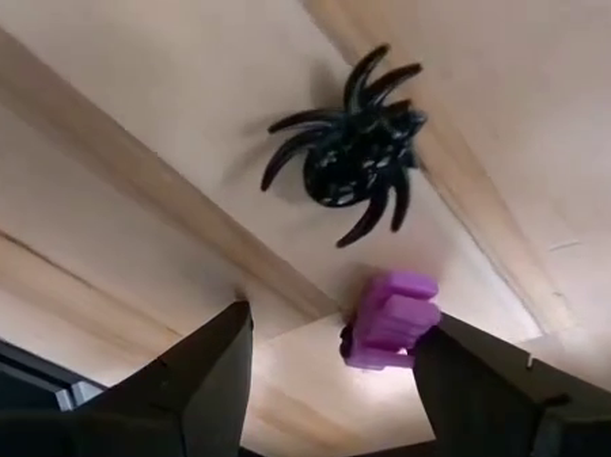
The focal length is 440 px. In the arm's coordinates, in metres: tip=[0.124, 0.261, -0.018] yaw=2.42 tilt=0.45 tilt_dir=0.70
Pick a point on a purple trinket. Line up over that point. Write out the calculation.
Purple trinket: pixel (391, 323)
Where the gripper would land: (338, 318)
Offset right in the picture ~ 0.011 m
Offset up in the picture ~ 0.012 m
Picture right, in the arm's axes = (cos(yaw), sin(yaw)) = (cos(2.42), sin(2.42)) = (-0.751, 0.661)
Picture up, in the arm's axes = (-sin(yaw), cos(yaw)) = (-0.661, -0.751)
Move = offset right * picture right + offset up * picture up = 0.011 * (-0.751, 0.661) + 0.012 * (-0.661, -0.751) = (-0.016, -0.002) m
Goal = tip + move = (0.124, 0.261) + (-0.016, -0.002) = (0.108, 0.259) m
Length of the move = sqrt((-0.016)**2 + (-0.002)**2) = 0.016 m
Lined up to begin with (within 0.02 m)? 0.016 < 0.02, so yes
